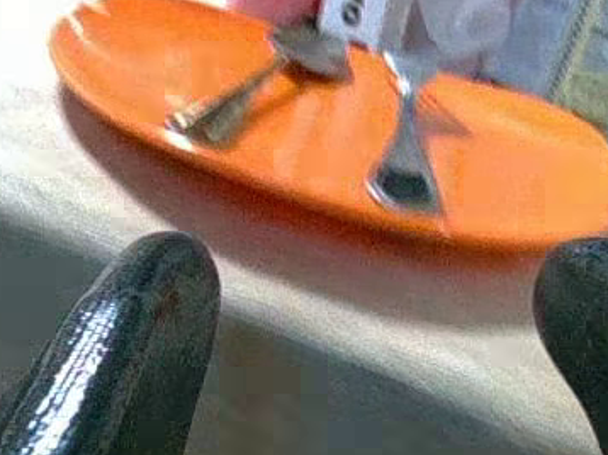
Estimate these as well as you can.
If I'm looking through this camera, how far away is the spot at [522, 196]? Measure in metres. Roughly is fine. Approx. 0.23m
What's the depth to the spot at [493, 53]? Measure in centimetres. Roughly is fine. Approx. 45cm
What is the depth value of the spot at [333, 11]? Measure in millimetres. Approx. 429mm
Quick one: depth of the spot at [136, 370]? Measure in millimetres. Approx. 68mm
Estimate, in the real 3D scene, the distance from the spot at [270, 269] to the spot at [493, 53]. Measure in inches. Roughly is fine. Approx. 14in
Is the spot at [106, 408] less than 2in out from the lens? No
